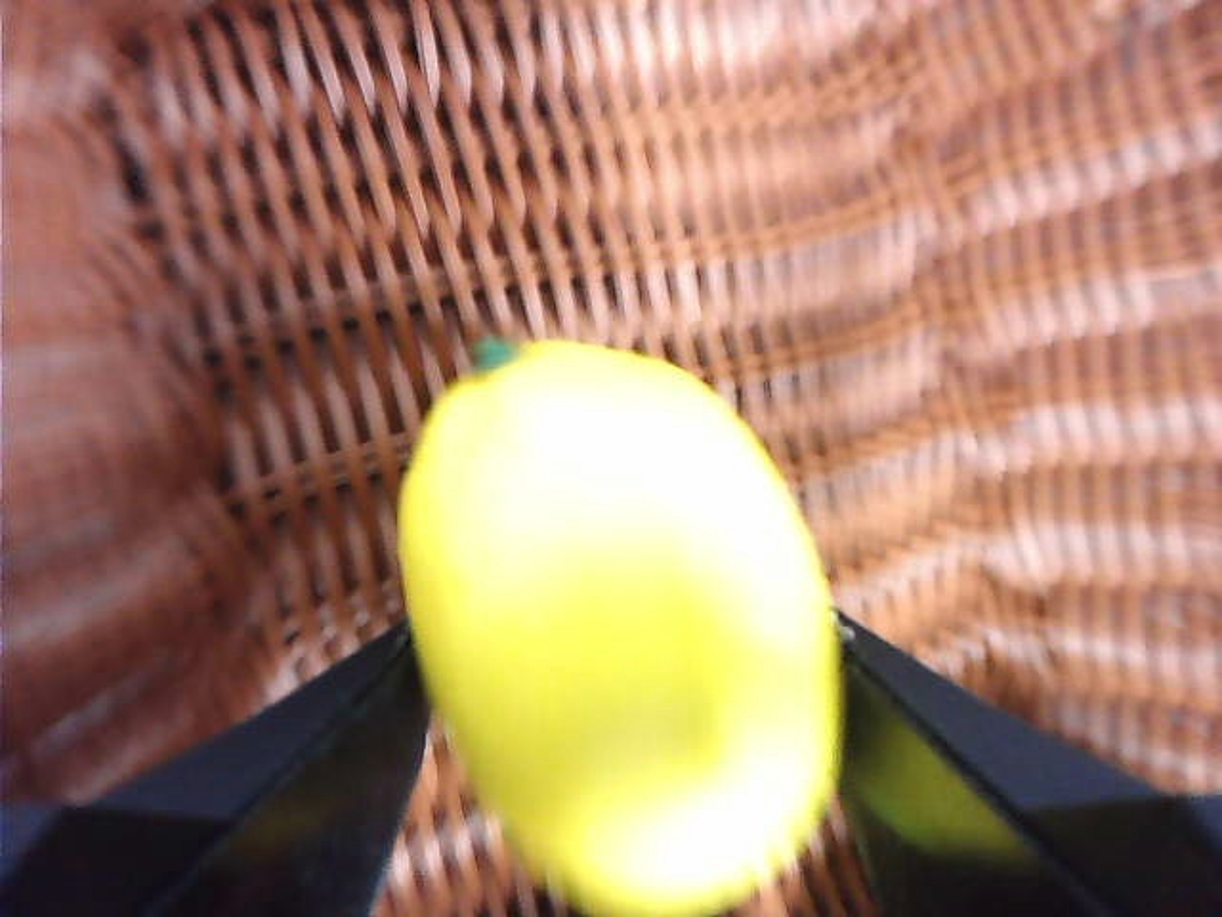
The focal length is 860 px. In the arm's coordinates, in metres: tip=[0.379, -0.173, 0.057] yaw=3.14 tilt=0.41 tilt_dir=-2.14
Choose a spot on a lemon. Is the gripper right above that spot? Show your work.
Lemon: pixel (621, 614)
Where the gripper would land: (632, 668)
Gap right in the image: about -0.008 m
Gap up in the image: about 0.014 m
Image right, in the arm's axes = (cos(yaw), sin(yaw)) = (cos(3.14), sin(3.14)) = (-1.000, 0.002)
Image up, in the arm's axes = (-sin(yaw), cos(yaw)) = (-0.002, -1.000)
Move = gap right * image right + gap up * image up = -0.008 * (-1.000, 0.002) + 0.014 * (-0.002, -1.000) = (0.008, -0.014) m
Goal = tip + move = (0.379, -0.173) + (0.008, -0.014) = (0.387, -0.187) m
Distance to move = sqrt(0.008^2 + (-0.014)^2) = 0.016 m
Lined up (within 0.02 m)? 0.016 < 0.02, so yes
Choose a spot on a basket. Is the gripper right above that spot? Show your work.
Basket: pixel (957, 287)
Where the gripper would land: (632, 668)
Gap right in the image: about 0.069 m
Gap up in the image: about 0.061 m
Image right, in the arm's axes = (cos(yaw), sin(yaw)) = (cos(3.14), sin(3.14)) = (-1.000, 0.002)
Image up, in the arm's axes = (-sin(yaw), cos(yaw)) = (-0.002, -1.000)
Move = gap right * image right + gap up * image up = 0.069 * (-1.000, 0.002) + 0.061 * (-0.002, -1.000) = (-0.069, -0.061) m
Goal = tip + move = (0.379, -0.173) + (-0.069, -0.061) = (0.310, -0.234) m
Distance to move = sqrt((-0.069)^2 + (-0.061)^2) = 0.092 m
Lined up (within 0.02 m)? 0.092 >= 0.02, so no
